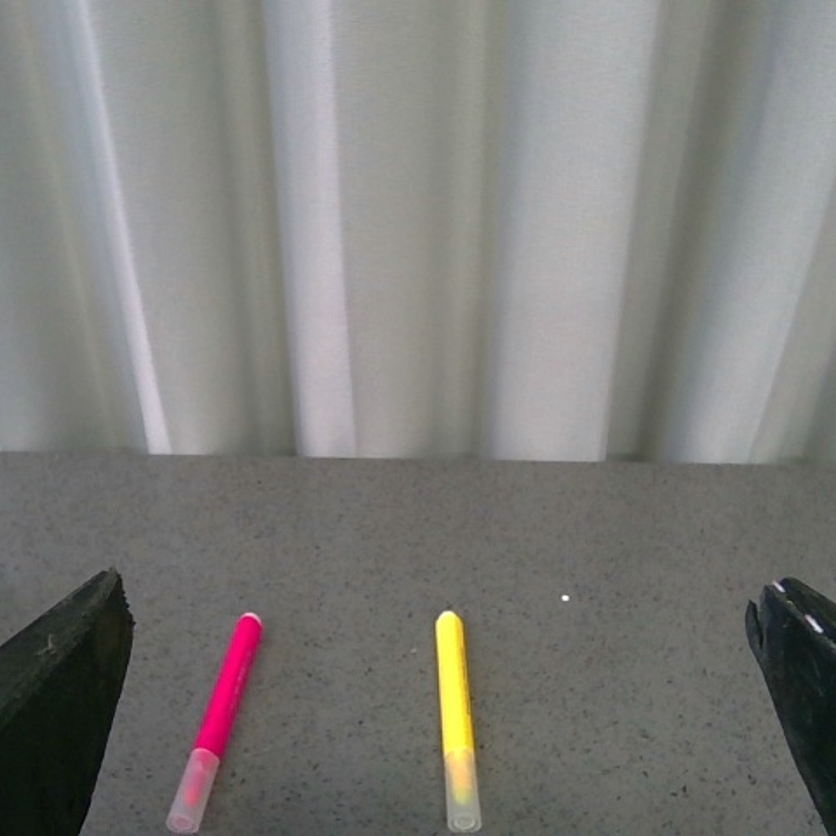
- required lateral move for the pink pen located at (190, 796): left
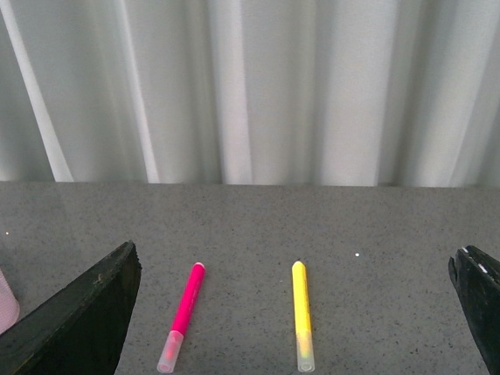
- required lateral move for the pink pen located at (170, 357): left
